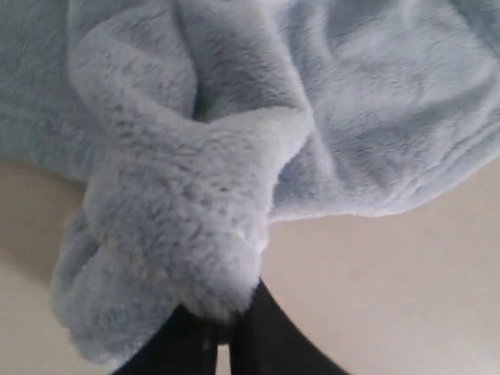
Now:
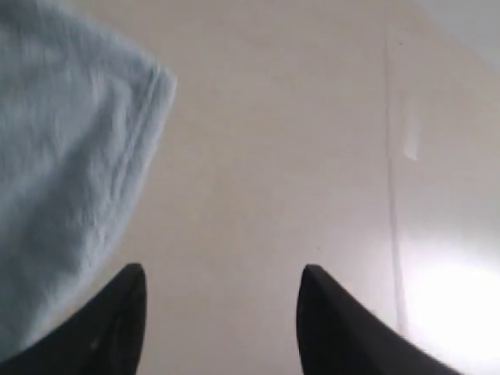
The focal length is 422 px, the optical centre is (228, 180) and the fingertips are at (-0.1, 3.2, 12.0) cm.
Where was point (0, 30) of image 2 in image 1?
out of view
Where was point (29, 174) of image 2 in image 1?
[391, 96]
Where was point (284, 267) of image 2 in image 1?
out of view
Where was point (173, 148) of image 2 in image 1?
out of view
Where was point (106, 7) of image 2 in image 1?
out of view
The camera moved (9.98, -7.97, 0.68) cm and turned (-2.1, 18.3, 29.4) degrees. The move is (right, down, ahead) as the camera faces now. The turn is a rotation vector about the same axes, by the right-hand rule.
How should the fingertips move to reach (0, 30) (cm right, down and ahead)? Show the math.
Same point in image 1: out of view, so can't triangulate
Depth by eye: about 25.3 cm
Right of the camera: about -13.5 cm
Down from the camera: about -8.9 cm
Offset = (right, down, depth) - fingertips = (-13.5, -8.9, 25.3) - (-0.1, 3.2, 12.0) = (-13.4, -12.1, 13.3) cm
Is that point where the fingertips would close? no
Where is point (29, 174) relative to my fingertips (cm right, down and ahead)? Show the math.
Same point in image 1: (391, 96)
Lens distortion: small
With the camera's turn undone = (391, 96) rotated by (2.1, -18.3, -29.4) degrees = (193, 51)
Disparity in x = 193 - 29 = 164 px
Pixels from centre = 193 - 228 = -35 px
Depth = (focal length * move right - pixels from centre * move ahead) / disparity = (422 * 9.98 - (-35) * 0.68) / 164 = (4211.56 - (-23.8)) / 164 = 4235.36 / 164 = 25.8 cm
Right of the camera: about -12.0 cm
Down from the camera: about -0.4 cm
Offset = (right, down, depth) - fingertips = (-12.0, -0.4, 25.8) - (-0.1, 3.2, 12.0) = (-11.9, -3.6, 13.8) cm
Is that point where the fingertips would close? no
